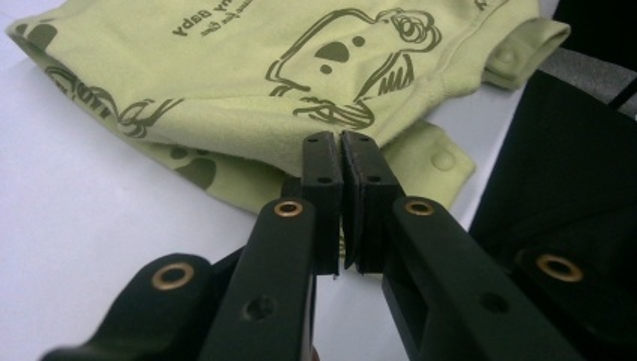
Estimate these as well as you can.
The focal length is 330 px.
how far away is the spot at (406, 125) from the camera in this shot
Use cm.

12.8 cm

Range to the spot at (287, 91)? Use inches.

5.9 in

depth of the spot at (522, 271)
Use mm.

60 mm

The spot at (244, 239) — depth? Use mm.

138 mm

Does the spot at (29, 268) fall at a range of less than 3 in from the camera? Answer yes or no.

no

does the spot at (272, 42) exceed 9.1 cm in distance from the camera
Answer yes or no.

yes

